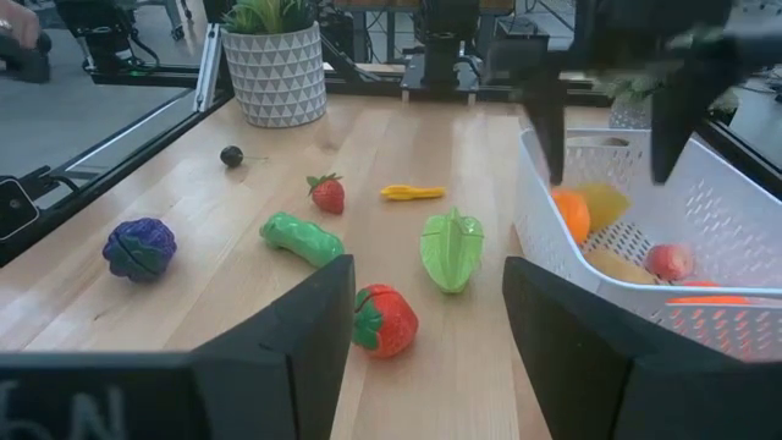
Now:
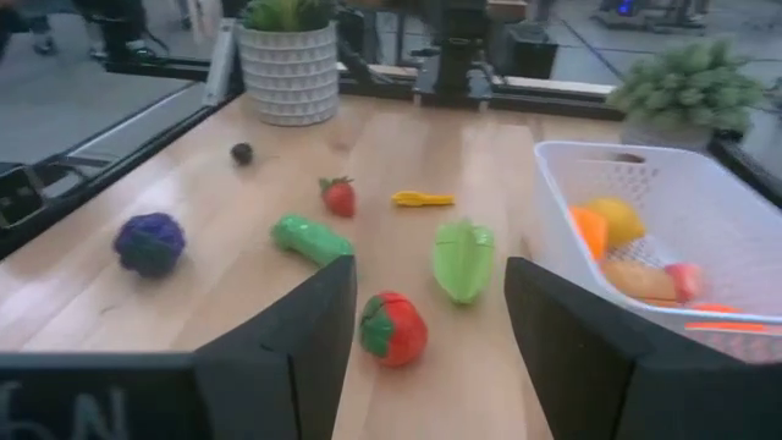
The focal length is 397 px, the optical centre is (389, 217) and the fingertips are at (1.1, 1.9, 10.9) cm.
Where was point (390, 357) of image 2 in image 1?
[381, 349]
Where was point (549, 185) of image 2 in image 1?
[532, 170]
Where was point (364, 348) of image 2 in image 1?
[354, 342]
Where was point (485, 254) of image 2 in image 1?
[474, 244]
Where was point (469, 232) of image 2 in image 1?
[458, 223]
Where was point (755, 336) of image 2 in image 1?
[738, 308]
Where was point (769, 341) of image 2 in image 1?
[754, 313]
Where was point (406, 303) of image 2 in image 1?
[394, 295]
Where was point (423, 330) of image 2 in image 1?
[413, 321]
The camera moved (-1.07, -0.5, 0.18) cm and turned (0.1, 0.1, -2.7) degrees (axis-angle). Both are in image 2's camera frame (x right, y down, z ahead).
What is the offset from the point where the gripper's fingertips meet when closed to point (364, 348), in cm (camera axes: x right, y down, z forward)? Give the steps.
Same point in image 1: (354, 342)
Lens distortion: small
Corrected for the turn = (354, 342) rotated by (-0.1, -0.1, 2.7) degrees = (347, 341)
Parallax in x = 347 - 364 = -17 px
Pixels from centre = 347 - 389 = -42 px
Depth = (focal length * move right - pixels from centre * move ahead) / parallax = (397 * (-1.07) - (-42) * 0.18) / (-17) = (-424.79 - (-7.56)) / (-17) = -417.23 / (-17) = 24.5 cm
Right of the camera = (x - centre x) * depth / focal length = (364 - 389) * 24.5 / 397 = -1.5 cm
Down from the camera = (y - centre y) * depth / focal length = (348 - 217) * 24.5 / 397 = 8.1 cm
Offset = (right, down, depth) - fingertips = (-1.5, 8.1, 24.5) - (1.1, 1.9, 10.9) = (-2.6, 6.2, 13.6) cm
Would the fingertips close on that exact spot? no
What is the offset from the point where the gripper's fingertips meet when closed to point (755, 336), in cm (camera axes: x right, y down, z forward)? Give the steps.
Same point in image 1: (738, 308)
Lens distortion: small
Corrected for the turn = (738, 308) rotated by (-0.1, -0.1, 2.7) degrees = (732, 325)
Parallax in x = 732 - 755 = -23 px
Pixels from centre = 732 - 389 = 343 px
Depth = (focal length * move right - pixels from centre * move ahead) / parallax = (397 * (-1.07) - 343 * 0.18) / (-23) = (-424.79 - 61.74) / (-23) = -486.53 / (-23) = 21.2 cm
Right of the camera: about 19.8 cm
Down from the camera: about 6.5 cm
Offset = (right, down, depth) - fingertips = (19.8, 6.5, 21.2) - (1.1, 1.9, 10.9) = (18.7, 4.6, 10.3) cm
Would the fingertips close on that exact spot? no
